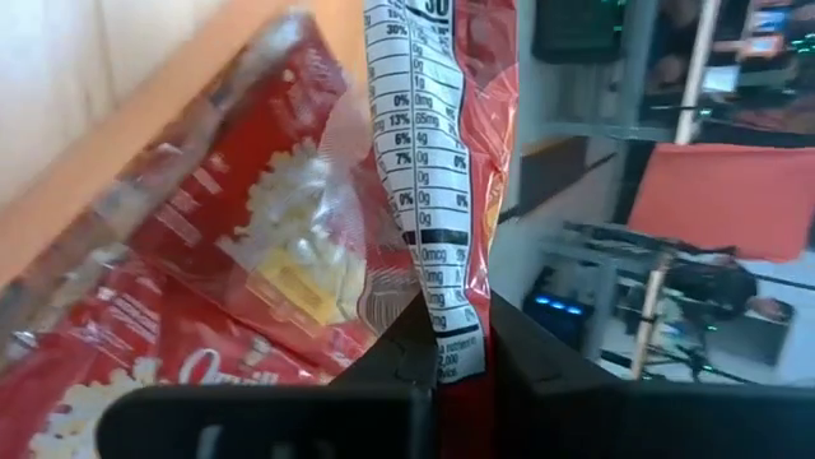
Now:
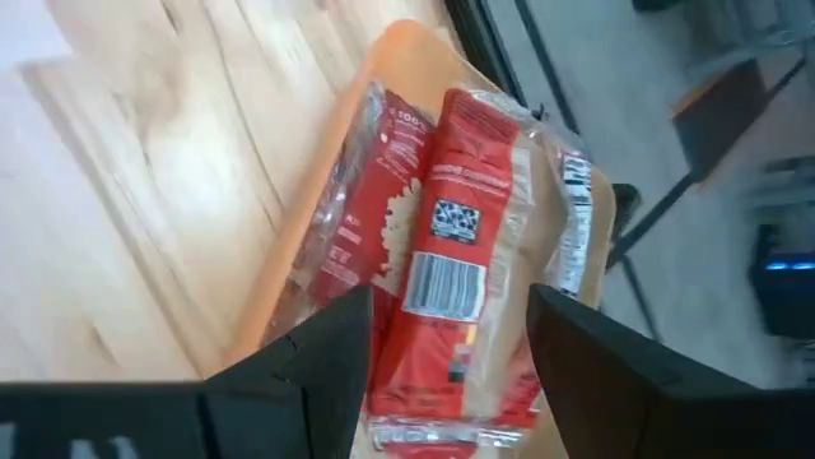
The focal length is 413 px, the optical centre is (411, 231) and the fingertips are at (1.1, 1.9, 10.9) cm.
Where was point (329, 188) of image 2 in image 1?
[197, 108]
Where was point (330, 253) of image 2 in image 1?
[173, 196]
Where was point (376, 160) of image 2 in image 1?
[270, 99]
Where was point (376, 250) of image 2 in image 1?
[235, 208]
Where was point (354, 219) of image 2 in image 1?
[221, 164]
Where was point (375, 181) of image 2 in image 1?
[261, 126]
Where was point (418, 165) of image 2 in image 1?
[316, 123]
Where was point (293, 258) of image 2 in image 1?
[117, 170]
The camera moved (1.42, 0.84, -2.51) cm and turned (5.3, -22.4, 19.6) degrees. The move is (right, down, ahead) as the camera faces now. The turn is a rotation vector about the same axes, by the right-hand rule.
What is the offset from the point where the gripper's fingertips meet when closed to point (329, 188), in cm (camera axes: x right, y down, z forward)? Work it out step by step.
Match in image 1: (197, 108)
Lens distortion: small
With the camera's turn undone = (197, 108) rotated by (-5.3, 22.4, -19.6) degrees = (356, 203)
Parallax in x = 356 − 329 = 27 px
Pixels from centre = 356 − 411 = -55 px
Depth = (focal length × move right − pixels from centre × move ahead) ÷ parallax = (413 × 1.42 − (-55) × (-2.51)) ÷ 27 = (586.46 − 138.05) ÷ 27 = 448.41 ÷ 27 = 16.6 cm
Right of the camera = (x − centre x) × depth ÷ focal length = (329 − 411) × 16.6 ÷ 413 = -3.3 cm
Down from the camera = (y − centre y) × depth ÷ focal length = (188 − 231) × 16.6 ÷ 413 = -1.7 cm
Offset = (right, down, depth) − fingertips = (-3.3, -1.7, 16.6) − (1.1, 1.9, 10.9) = (-4.4, -3.6, 5.7) cm
Is that point where the fingertips would close? no
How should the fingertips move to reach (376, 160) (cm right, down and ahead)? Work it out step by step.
Match in image 1: (270, 99)
Lens distortion: small
With the camera's turn undone = (270, 99) rotated by (-5.3, 22.4, -19.6) degrees = (409, 171)
Parallax in x = 409 − 376 = 33 px
Pixels from centre = 409 − 411 = -2 px
Depth = (focal length × move right − pixels from centre × move ahead) ÷ parallax = (413 × 1.42 − (-2) × (-2.51)) ÷ 33 = (586.46 − 5.02) ÷ 33 = 581.44 ÷ 33 = 17.6 cm
Right of the camera = (x − centre x) × depth ÷ focal length = (376 − 411) × 17.6 ÷ 413 = -1.5 cm
Down from the camera = (y − centre y) × depth ÷ focal length = (160 − 231) × 17.6 ÷ 413 = -3.0 cm
Offset = (right, down, depth) − fingertips = (-1.5, -3.0, 17.6) − (1.1, 1.9, 10.9) = (-2.6, -4.9, 6.7) cm
Is that point where the fingertips would close? no
